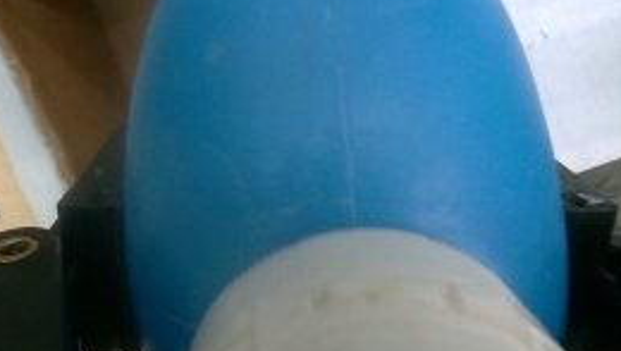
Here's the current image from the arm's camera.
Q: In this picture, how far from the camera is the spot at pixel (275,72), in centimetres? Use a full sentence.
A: The depth of the spot at pixel (275,72) is 6.9 cm.
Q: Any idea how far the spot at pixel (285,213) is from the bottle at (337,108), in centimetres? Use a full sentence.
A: The direct distance between the spot at pixel (285,213) and the bottle at (337,108) works out to 1.5 cm.
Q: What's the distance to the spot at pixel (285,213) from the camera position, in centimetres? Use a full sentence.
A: Seen from the camera, the spot at pixel (285,213) lies at a depth of 6.6 cm.
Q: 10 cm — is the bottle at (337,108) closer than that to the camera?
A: yep
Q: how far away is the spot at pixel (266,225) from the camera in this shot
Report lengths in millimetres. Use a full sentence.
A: The camera is separated from the spot at pixel (266,225) by 66 mm.
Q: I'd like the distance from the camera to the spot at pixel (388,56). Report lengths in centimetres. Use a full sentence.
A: From the viewpoint of this photo, the spot at pixel (388,56) is 7.0 cm away.
